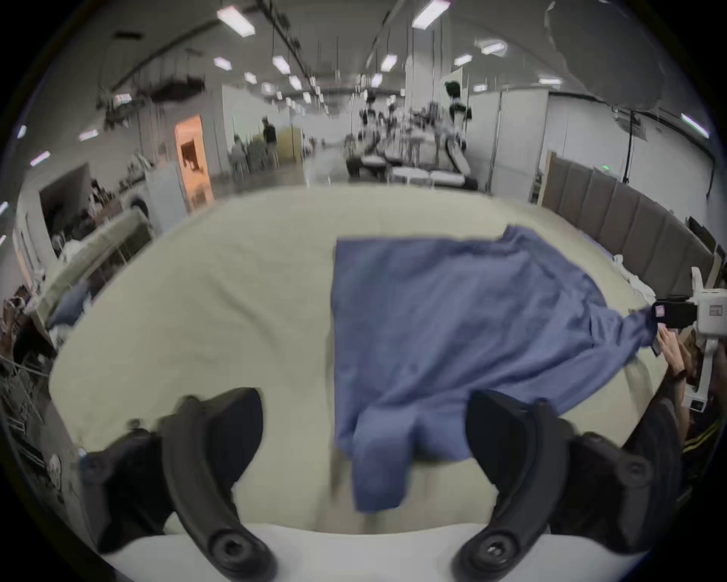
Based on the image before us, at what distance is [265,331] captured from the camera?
10.45 inches

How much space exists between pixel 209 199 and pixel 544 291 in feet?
16.968

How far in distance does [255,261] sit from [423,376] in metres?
0.376

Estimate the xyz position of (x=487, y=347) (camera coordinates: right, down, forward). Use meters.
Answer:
(0.153, 0.068, 0.232)

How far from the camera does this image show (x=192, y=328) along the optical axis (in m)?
0.260

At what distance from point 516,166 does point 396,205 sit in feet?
9.586

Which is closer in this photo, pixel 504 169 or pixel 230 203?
pixel 230 203

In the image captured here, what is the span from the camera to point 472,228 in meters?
0.553

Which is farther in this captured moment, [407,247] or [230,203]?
[230,203]

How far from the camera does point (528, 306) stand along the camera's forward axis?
0.939 ft

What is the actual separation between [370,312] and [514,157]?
3444 mm

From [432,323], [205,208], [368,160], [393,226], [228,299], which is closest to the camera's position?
[432,323]

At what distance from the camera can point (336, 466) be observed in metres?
0.148

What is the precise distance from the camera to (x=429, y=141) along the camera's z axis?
3.020 meters

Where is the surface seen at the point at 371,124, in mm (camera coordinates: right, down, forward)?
(132, -2843, 2938)

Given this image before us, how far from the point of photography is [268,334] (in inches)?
10.32

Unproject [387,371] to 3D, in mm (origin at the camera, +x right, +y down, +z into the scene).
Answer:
(25, 84, 216)

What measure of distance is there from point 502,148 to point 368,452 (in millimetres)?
3826

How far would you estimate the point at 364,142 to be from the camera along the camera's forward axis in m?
3.229

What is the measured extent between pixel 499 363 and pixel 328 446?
208mm

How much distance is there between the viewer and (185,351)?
229 mm

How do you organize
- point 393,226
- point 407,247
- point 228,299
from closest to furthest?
point 228,299 < point 407,247 < point 393,226

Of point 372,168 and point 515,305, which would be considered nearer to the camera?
point 515,305
